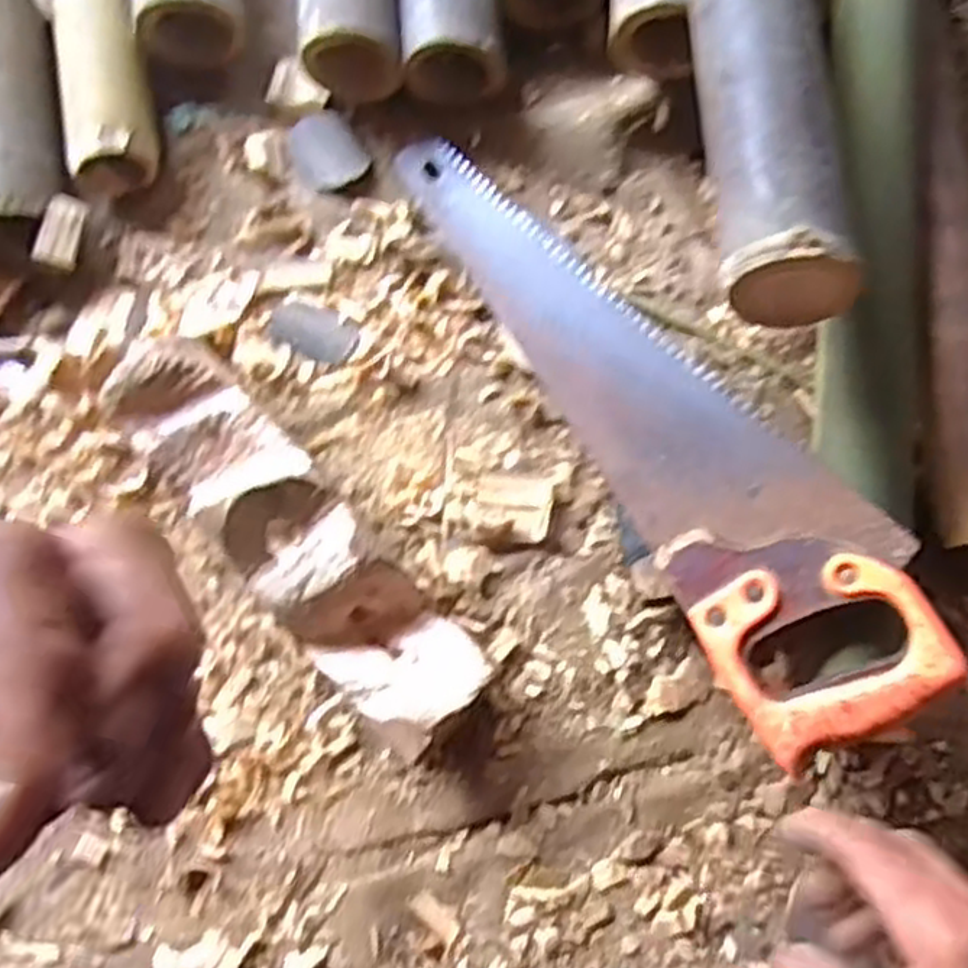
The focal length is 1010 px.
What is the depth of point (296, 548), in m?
0.59
